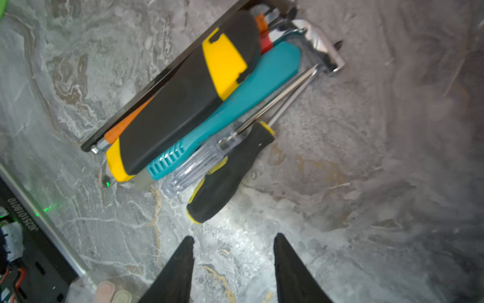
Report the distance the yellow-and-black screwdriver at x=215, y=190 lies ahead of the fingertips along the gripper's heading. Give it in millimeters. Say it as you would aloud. Thirty-one millimetres.
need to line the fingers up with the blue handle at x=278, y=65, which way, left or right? Right.
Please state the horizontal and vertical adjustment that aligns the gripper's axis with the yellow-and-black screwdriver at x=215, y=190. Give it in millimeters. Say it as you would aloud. Nine millimetres left and eleven millimetres up.
